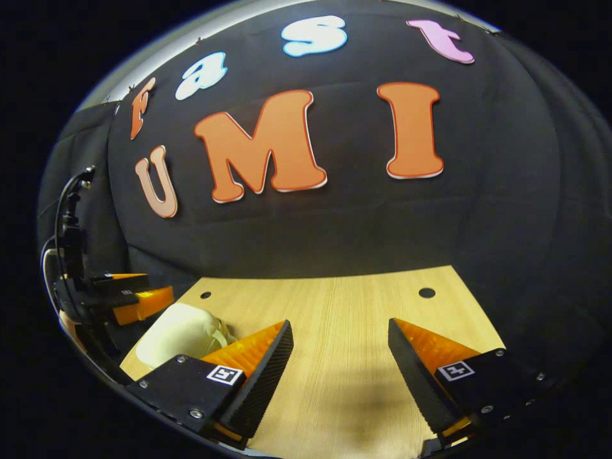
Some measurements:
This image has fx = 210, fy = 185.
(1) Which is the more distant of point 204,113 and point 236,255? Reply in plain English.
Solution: It's point 236,255.
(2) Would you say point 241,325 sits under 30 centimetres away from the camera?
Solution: no
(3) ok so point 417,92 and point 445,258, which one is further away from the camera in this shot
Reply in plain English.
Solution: Looks like point 445,258.
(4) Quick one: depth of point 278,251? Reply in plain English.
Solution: I'd estimate 69.3 centimetres.
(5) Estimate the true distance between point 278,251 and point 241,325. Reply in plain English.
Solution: About 31.1 centimetres, straight-line.
